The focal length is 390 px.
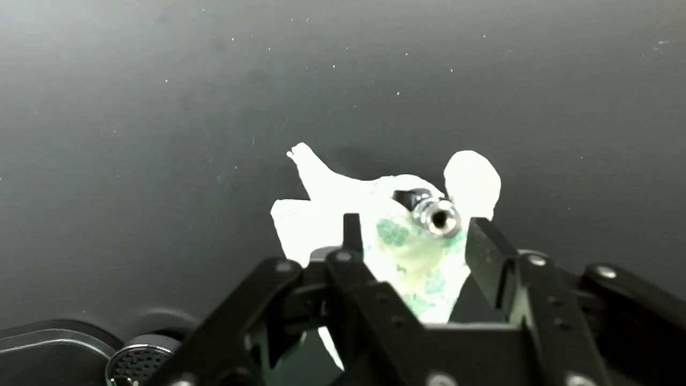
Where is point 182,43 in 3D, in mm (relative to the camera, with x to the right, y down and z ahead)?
(-129, -120, 312)

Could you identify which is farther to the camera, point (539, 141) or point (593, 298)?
point (539, 141)

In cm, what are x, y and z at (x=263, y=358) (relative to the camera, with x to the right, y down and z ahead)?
(-2.1, 4.2, 10.1)

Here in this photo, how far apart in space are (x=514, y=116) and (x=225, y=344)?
12.15 inches

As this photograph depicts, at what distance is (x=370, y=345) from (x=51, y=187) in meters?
0.381

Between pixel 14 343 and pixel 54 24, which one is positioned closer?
pixel 54 24

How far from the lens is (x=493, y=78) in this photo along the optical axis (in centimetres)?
31.7

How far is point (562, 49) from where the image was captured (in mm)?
310

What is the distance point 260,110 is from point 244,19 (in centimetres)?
7.1

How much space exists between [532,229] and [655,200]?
0.354ft

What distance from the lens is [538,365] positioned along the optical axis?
7.9 centimetres

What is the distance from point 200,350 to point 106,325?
39.8 cm

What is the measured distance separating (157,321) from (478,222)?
365 mm

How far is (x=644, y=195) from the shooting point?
348 mm

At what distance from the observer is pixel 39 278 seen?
38.6cm

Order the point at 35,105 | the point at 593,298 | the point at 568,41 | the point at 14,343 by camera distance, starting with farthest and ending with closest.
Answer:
the point at 14,343 > the point at 35,105 > the point at 568,41 > the point at 593,298

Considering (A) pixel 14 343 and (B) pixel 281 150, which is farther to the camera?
(A) pixel 14 343

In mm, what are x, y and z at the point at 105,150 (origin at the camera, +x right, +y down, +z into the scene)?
(-208, -39, 342)

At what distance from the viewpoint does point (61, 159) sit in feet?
1.134

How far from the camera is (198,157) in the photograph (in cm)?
34.3

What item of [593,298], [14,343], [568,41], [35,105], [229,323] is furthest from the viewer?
[14,343]

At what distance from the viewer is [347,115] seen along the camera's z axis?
32.8 centimetres

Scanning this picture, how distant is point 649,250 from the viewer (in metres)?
0.366
